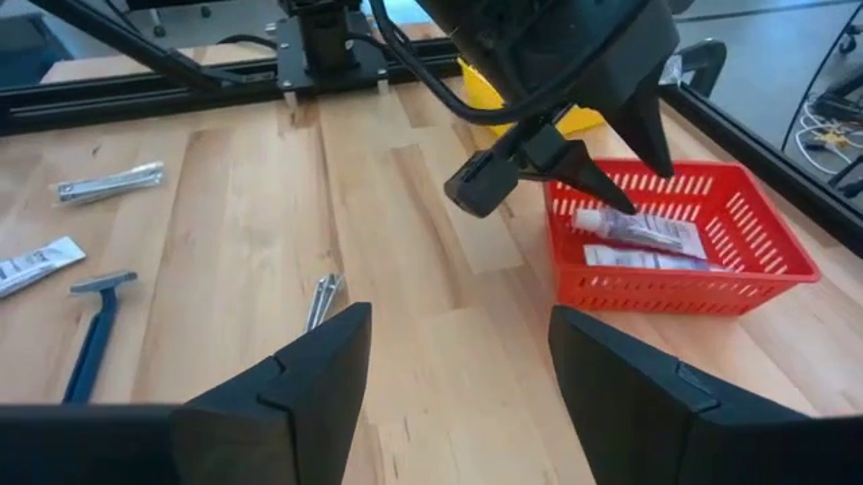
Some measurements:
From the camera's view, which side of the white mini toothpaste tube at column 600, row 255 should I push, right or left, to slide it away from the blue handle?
Left.
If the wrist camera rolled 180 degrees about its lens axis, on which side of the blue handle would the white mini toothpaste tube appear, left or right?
Left.
